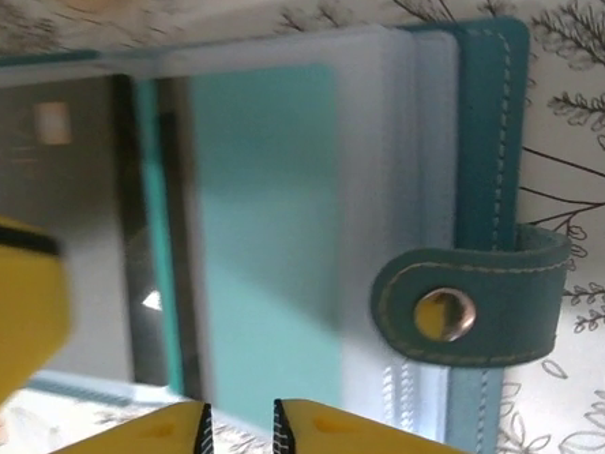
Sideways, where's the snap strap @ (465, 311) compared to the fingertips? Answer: 38 mm right.
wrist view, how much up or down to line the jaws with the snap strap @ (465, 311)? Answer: 20 mm up.
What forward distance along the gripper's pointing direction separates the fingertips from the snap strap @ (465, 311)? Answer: About 5 mm along the axis.
